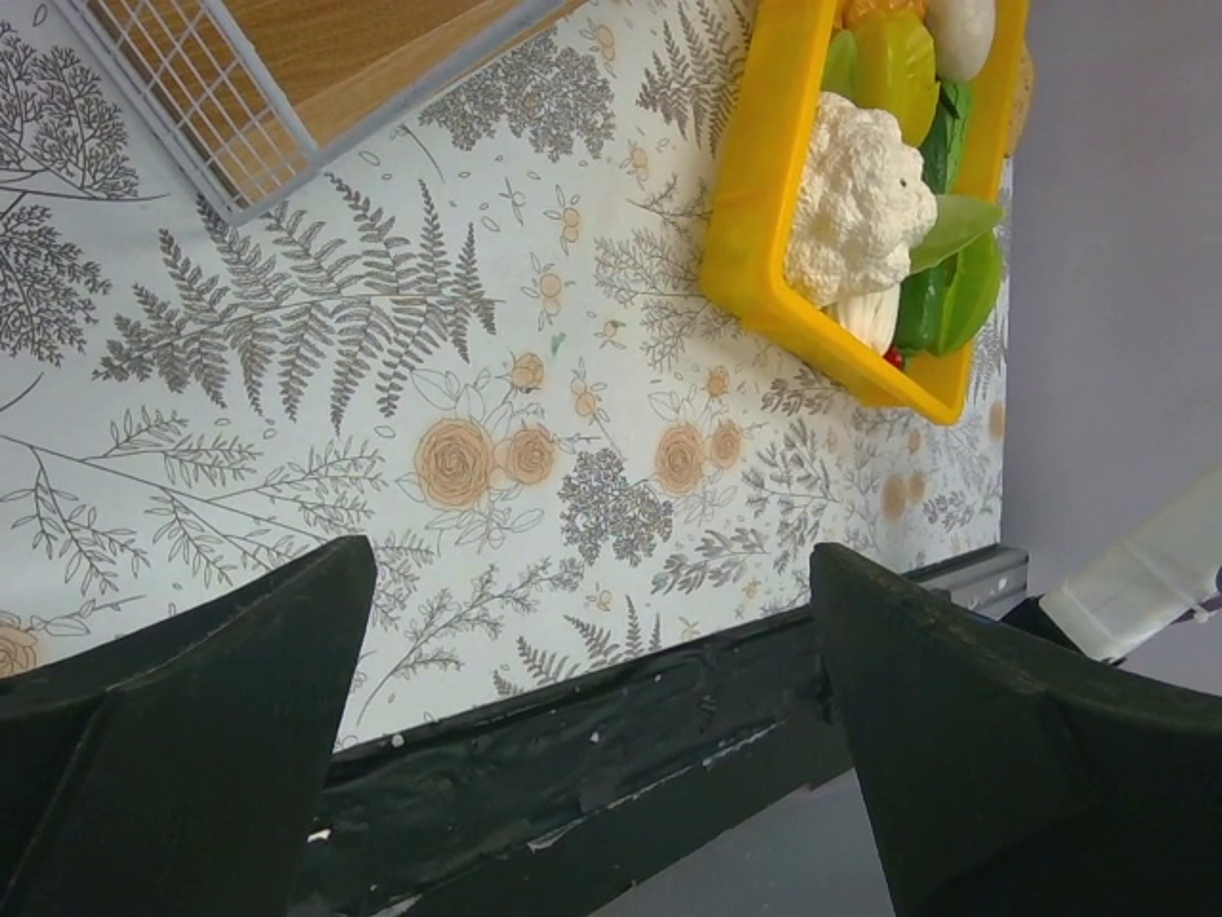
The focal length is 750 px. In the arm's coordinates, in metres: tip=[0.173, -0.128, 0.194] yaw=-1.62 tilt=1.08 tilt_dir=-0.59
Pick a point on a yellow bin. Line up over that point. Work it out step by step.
Yellow bin: at (766, 142)
Where the gripper would land: (264, 505)
Gap right in the image ~ 0.243 m
Gap up in the image ~ 0.188 m
Image right, in the arm's axes = (cos(yaw), sin(yaw)) = (cos(-1.62), sin(-1.62)) = (-0.049, -0.999)
Image up, in the arm's axes = (-sin(yaw), cos(yaw)) = (0.999, -0.049)
Move = gap right * image right + gap up * image up = 0.243 * (-0.049, -0.999) + 0.188 * (0.999, -0.049) = (0.176, -0.252) m
New position = tip + move = (0.173, -0.128) + (0.176, -0.252) = (0.349, -0.380) m
Distance to move = sqrt(0.176**2 + (-0.252)**2) = 0.307 m
Lined up already (within 0.02 m)? 0.307 >= 0.02, so no
